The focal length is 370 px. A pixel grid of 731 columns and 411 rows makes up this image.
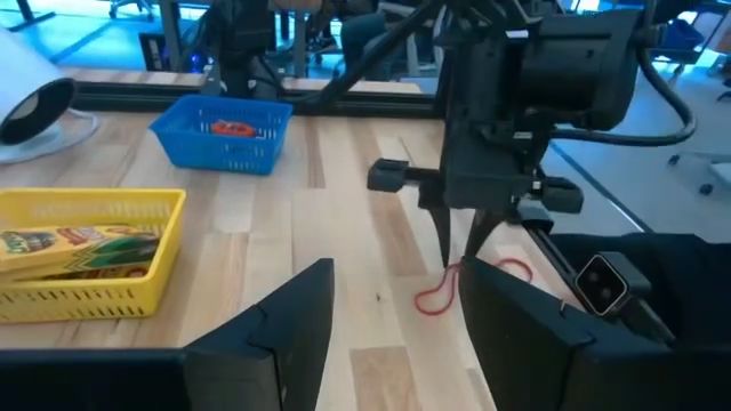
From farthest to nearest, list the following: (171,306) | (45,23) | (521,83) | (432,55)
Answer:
(45,23) > (432,55) > (171,306) > (521,83)

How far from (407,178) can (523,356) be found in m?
0.27

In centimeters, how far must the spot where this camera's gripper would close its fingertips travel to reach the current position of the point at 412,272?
26.7

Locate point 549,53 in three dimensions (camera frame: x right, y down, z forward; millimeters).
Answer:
(123, -106, 248)

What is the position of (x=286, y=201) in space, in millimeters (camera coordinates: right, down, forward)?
(-97, -9, 440)

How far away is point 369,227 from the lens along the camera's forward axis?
41.8cm

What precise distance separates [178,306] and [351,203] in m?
0.22

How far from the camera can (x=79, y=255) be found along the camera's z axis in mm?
264

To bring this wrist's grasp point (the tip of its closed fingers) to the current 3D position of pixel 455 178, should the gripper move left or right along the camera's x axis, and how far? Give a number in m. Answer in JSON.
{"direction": "right", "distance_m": 0.053}

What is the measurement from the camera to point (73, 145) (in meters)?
0.49

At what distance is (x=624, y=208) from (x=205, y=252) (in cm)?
239.2

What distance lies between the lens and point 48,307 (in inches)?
10.60

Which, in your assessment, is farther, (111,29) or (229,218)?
(111,29)

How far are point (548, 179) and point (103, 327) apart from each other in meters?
0.38

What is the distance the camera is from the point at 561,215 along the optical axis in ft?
6.54

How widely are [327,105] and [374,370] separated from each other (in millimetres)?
470

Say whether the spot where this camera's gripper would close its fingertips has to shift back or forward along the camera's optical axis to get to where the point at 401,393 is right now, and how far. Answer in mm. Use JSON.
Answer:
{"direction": "forward", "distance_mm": 162}

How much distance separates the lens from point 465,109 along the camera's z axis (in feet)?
0.94

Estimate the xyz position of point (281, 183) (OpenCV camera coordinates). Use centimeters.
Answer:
(-10.9, -3.3, 47.0)

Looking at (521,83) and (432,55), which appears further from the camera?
(432,55)

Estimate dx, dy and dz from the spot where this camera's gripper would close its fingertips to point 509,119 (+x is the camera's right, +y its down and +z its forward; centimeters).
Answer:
(9.7, -8.6, 16.7)

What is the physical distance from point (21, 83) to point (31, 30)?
4135mm

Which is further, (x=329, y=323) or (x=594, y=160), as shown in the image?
(x=594, y=160)

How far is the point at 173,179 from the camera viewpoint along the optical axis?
0.45m

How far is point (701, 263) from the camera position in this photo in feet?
2.26

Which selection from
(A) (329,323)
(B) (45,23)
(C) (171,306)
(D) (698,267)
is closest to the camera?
(A) (329,323)

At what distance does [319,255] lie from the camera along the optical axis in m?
0.38
